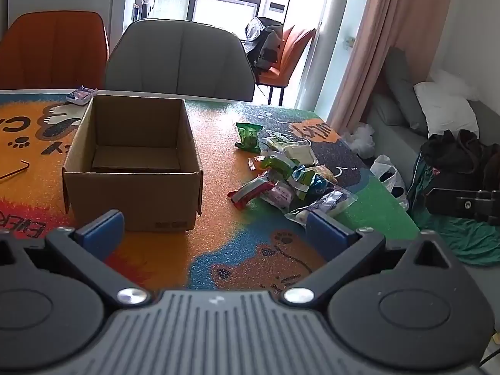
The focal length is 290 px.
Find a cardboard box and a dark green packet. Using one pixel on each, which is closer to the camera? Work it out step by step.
Cardboard box: at (132, 160), depth ~ 45.7 cm
Dark green packet: at (248, 131), depth ~ 56.1 cm
Depths: 45.7 < 56.1
Closer to the camera: cardboard box
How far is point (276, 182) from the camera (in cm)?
45.9
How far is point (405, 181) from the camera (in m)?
1.607
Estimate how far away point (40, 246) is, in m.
0.077
